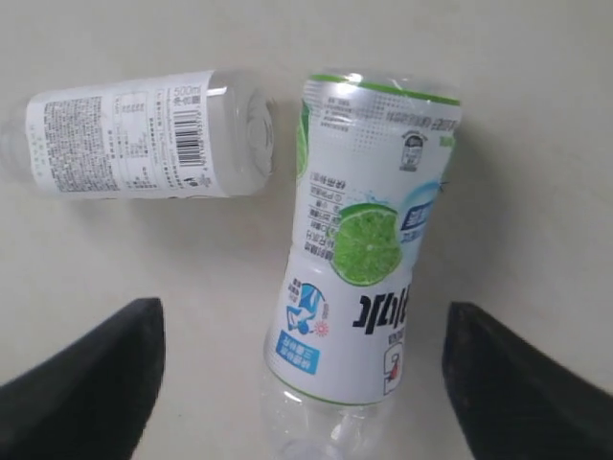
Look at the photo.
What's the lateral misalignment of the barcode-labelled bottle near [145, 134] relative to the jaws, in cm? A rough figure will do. left by 8 centimeters
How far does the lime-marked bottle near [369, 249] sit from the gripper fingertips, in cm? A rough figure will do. approximately 8 centimeters
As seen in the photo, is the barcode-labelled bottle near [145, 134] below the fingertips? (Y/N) N
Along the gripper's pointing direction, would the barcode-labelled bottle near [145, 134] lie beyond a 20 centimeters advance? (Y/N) N
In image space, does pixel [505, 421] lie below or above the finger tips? below
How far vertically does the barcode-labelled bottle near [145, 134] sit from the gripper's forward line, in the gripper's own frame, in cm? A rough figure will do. up by 3 centimeters
